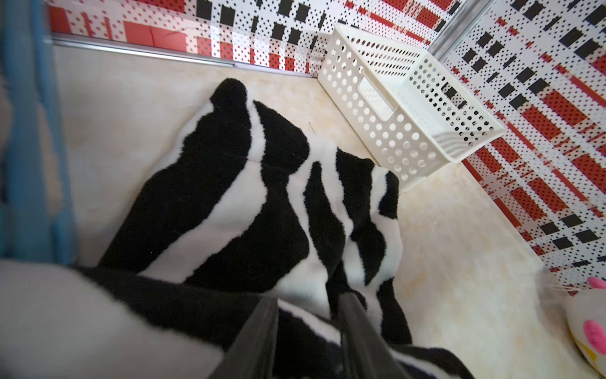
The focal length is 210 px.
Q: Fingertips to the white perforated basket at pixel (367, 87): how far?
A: It measures 285 mm.
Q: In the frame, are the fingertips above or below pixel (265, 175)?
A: In the frame, the fingertips are below pixel (265, 175).
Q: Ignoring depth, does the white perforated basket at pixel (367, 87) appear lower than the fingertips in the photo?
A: No.
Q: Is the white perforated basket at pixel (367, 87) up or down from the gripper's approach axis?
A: The gripper should go up.
